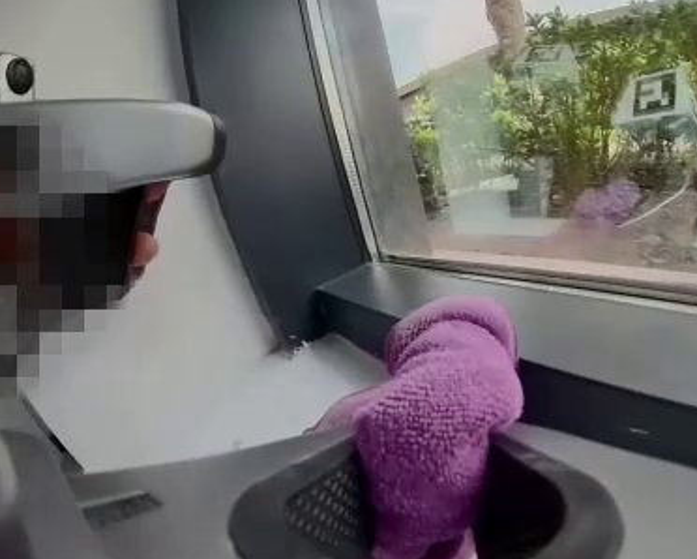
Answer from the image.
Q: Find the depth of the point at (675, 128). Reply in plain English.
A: Estimated at 69 millimetres.
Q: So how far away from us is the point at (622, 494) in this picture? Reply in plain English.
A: I'd estimate 65 millimetres.
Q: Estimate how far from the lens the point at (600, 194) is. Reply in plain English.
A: Estimated at 117 millimetres.
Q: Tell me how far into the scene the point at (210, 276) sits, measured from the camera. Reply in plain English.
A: About 278 millimetres from the camera.
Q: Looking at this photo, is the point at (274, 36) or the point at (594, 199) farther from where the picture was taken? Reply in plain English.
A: The point at (274, 36) is more distant.
